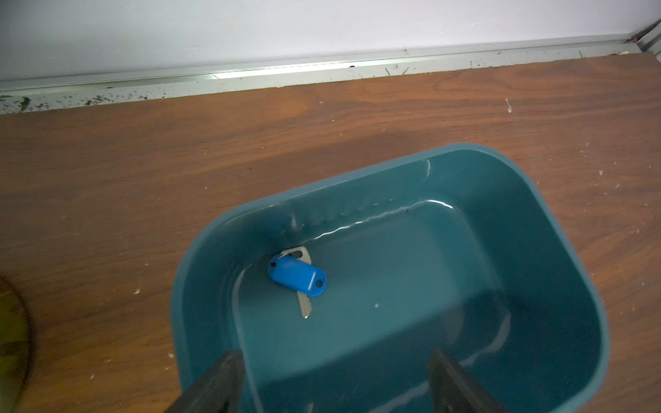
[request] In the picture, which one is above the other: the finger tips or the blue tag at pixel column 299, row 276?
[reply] The blue tag at pixel column 299, row 276 appears above the finger tips in the picture.
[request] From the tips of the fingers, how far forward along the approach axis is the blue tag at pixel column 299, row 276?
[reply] Around 0.08 m to go.
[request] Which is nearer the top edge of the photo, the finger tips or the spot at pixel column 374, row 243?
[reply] The spot at pixel column 374, row 243 is nearer the top of the photo than the finger tips.
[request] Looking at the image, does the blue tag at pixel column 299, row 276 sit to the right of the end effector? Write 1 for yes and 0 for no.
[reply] 0
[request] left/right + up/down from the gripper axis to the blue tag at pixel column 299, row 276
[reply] Shift 0.02 m left and 0.03 m down.
